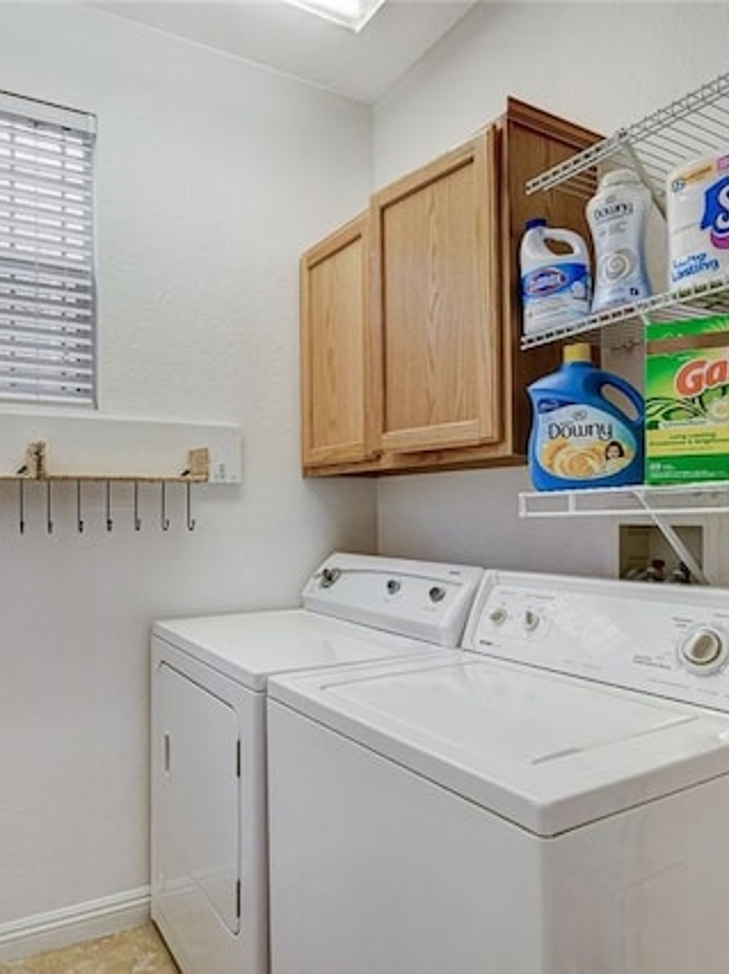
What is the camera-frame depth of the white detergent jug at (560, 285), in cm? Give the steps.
Opposite edges: (537, 218), (544, 334)
True size across the view: about 25.2 cm
Size in the image = sqrt((544 - 537)^2 + (334 - 218)^2) = 116 px
Focal length: about 660 px
Depth = focal length * true size / size in the image = 660 * 25.2 / 116 = 143.4 cm
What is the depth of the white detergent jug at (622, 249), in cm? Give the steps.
Opposite edges: (617, 168), (619, 307)
True size across the view: about 28.7 cm
Size in the image = sqrt((619 - 617)^2 + (307 - 168)^2) = 139 px
Depth = focal length * true size / size in the image = 660 * 28.7 / 139 = 136.3 cm
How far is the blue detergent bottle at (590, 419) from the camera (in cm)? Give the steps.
Opposite edges: (586, 342), (586, 489)
True size across the view: about 30.6 cm
Size in the image = 489 - 342 = 147 px
Depth = focal length * true size / size in the image = 660 * 30.6 / 147 = 137.4 cm
